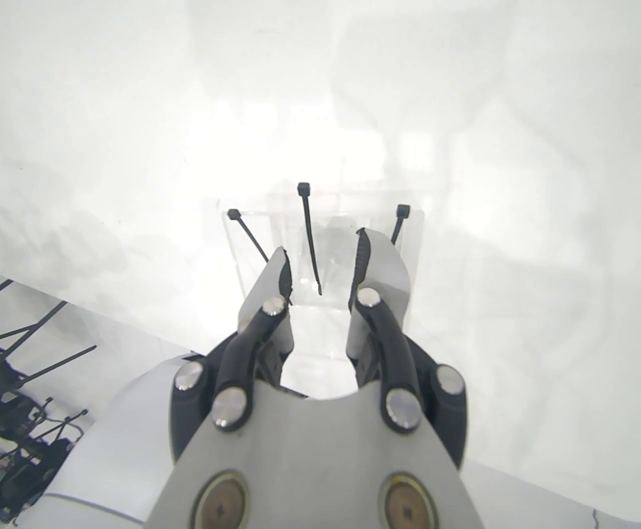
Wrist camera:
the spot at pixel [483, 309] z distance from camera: 5.9in
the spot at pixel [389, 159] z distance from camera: 4.7in
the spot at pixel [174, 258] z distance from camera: 7.4in
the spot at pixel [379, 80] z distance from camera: 4.1in
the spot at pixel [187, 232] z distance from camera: 6.7in
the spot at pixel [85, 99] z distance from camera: 5.6in
